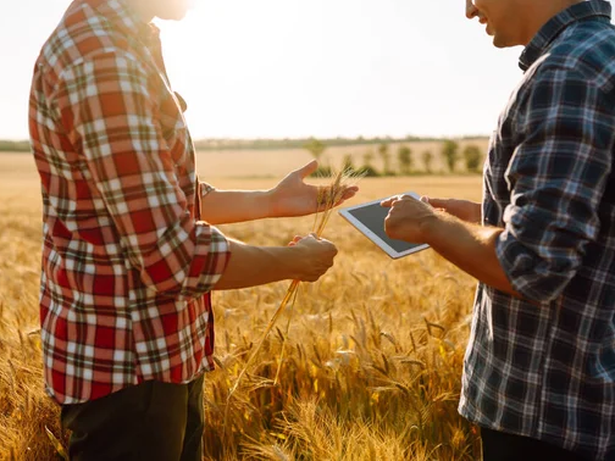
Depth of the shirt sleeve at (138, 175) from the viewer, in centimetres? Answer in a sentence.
The distance between the lens and the shirt sleeve at (138, 175) is 121.8 centimetres.
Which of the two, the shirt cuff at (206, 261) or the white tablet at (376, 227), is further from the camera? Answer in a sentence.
Between the shirt cuff at (206, 261) and the white tablet at (376, 227), the one lying at greater depth is the white tablet.
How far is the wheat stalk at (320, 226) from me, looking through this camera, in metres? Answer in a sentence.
The z-distance from the camera to the wheat stalk at (320, 226) is 1.707 metres.
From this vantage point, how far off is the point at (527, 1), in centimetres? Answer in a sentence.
The point at (527, 1) appears at a camera distance of 133.6 centimetres.
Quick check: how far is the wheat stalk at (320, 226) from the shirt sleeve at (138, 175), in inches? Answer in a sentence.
The wheat stalk at (320, 226) and the shirt sleeve at (138, 175) sit about 21.8 inches from each other.
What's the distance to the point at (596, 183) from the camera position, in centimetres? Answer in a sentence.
The distance from the camera to the point at (596, 183) is 120.1 centimetres.
